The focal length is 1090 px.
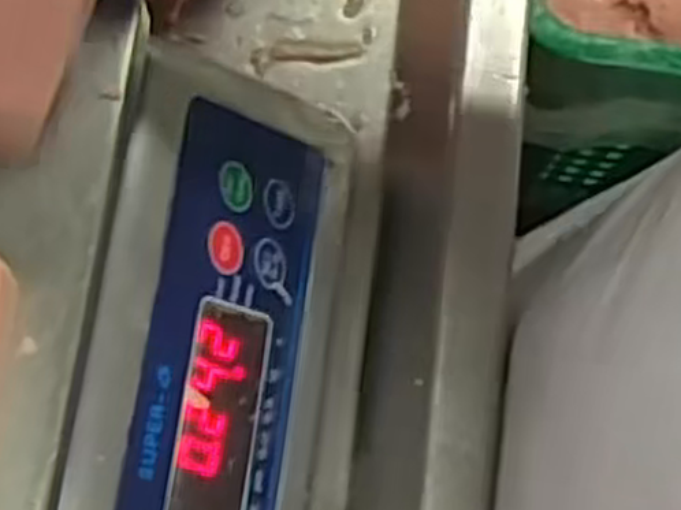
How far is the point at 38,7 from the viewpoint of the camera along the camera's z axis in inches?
11.31

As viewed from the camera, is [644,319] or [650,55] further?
[650,55]

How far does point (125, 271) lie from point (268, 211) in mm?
61

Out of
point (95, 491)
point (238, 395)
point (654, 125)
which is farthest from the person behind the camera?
point (654, 125)

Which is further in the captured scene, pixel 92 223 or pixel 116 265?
pixel 116 265

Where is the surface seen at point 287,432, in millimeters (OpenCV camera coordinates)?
(-18, 61, 380)

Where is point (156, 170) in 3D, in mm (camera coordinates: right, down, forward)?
(-61, -28, 357)

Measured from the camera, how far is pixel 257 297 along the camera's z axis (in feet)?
1.239

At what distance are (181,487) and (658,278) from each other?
16.1 cm

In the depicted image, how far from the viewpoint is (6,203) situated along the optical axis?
1.032 ft

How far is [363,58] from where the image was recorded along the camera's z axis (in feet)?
1.556

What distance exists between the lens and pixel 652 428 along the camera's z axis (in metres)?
0.291

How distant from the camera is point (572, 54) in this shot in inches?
22.04

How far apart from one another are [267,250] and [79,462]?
0.098 meters

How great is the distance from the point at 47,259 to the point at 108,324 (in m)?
0.041

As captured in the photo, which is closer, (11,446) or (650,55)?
(11,446)

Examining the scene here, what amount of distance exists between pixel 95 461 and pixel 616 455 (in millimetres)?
151

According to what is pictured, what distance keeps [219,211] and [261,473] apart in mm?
89

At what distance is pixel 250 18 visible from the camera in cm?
48.1

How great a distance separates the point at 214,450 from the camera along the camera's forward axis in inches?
14.30

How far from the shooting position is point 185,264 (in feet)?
1.186

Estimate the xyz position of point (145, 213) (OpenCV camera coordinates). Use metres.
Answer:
(-0.064, -0.013, 0.353)

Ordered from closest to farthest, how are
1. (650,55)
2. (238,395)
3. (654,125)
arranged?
(238,395), (650,55), (654,125)
